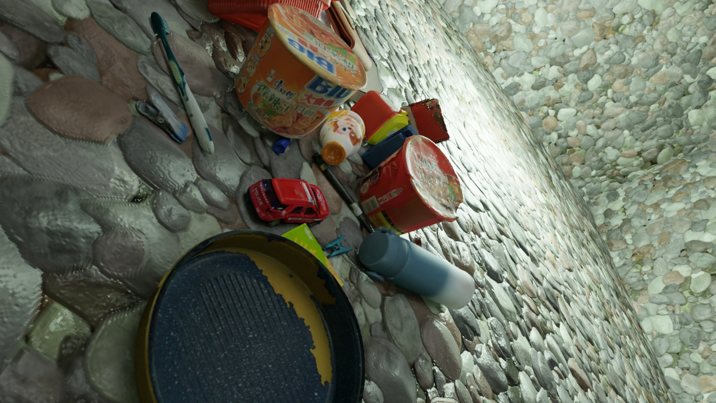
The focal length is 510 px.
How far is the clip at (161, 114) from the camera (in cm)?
51.4
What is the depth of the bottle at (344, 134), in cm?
75.3
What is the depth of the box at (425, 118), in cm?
101.7
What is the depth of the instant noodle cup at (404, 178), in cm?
77.4
